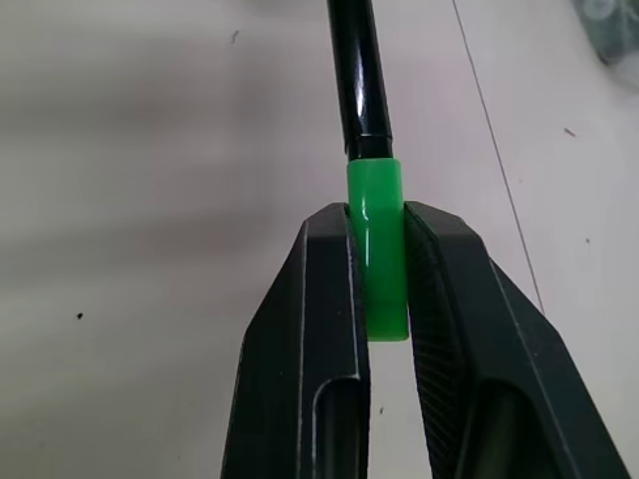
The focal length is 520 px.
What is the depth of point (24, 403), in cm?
13.8
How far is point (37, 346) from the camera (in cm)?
14.4
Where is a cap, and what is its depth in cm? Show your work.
Pixel: (378, 242)
Edge pixels: (373, 160), (384, 339)
Span in the image = √((384 − 373)² + (339 − 160)²) = 179 px
Actual span ≈ 3.3 cm
Distance = focal length × actual span ÷ span in the image = 520 × 3.3 ÷ 179 = 9.6 cm
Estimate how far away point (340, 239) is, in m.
0.078
